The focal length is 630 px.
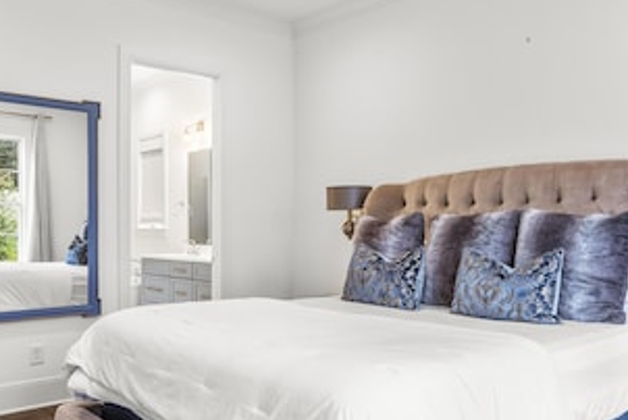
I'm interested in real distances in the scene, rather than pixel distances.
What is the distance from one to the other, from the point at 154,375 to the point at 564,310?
169 cm

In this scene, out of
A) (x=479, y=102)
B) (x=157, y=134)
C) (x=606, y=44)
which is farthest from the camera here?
(x=157, y=134)

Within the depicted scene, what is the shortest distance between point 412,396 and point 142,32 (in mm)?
3700

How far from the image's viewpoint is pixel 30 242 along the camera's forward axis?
4043mm

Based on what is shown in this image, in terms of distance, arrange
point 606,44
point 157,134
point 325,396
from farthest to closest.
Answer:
point 157,134
point 606,44
point 325,396

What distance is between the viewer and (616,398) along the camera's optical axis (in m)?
2.23

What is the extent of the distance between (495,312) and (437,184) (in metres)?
1.44

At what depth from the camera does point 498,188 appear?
3.58 metres

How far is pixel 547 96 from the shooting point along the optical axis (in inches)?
140

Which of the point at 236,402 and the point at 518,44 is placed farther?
the point at 518,44

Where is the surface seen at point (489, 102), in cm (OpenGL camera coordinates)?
(109, 66, -386)

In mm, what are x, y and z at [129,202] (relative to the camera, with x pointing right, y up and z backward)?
(-1218, 43, -4311)

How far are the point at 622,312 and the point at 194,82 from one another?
458 cm

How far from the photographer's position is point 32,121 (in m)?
4.03

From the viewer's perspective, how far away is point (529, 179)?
3413mm

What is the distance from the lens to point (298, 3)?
4857 millimetres

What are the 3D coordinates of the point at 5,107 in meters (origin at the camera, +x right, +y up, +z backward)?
(-1.83, 0.61, -3.92)

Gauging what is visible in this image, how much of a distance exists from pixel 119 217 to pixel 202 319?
2.08m

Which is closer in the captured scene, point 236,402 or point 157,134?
point 236,402

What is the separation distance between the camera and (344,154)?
4.88 metres

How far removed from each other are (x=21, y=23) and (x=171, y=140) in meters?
2.43

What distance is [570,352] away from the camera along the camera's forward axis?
6.80 ft

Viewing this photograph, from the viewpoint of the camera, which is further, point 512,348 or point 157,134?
point 157,134
